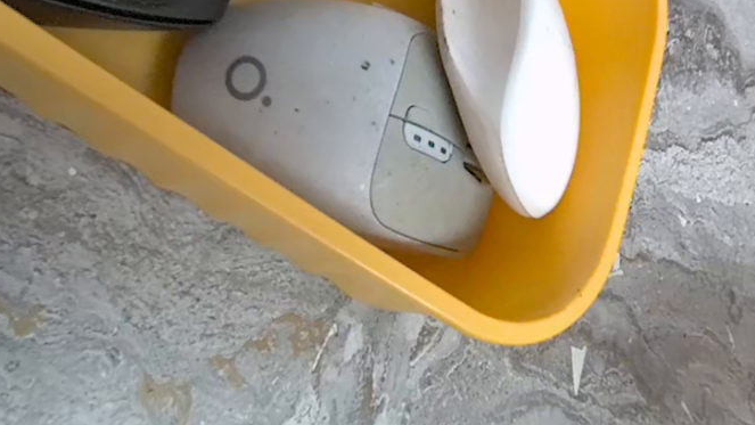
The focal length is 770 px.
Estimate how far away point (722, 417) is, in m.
0.39
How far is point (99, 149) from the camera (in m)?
0.19
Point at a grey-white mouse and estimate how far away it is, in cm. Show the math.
Location: (312, 81)
Opposite edges: (219, 20), (492, 194)
Span in pixels = sqrt((492 - 219)^2 + (194 - 20)^2) = 324 px
Real span ≈ 9.2 cm
Depth = focal length * real span / span in pixels = 770 * 9.2 / 324 = 21.9 cm
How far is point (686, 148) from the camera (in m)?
0.39
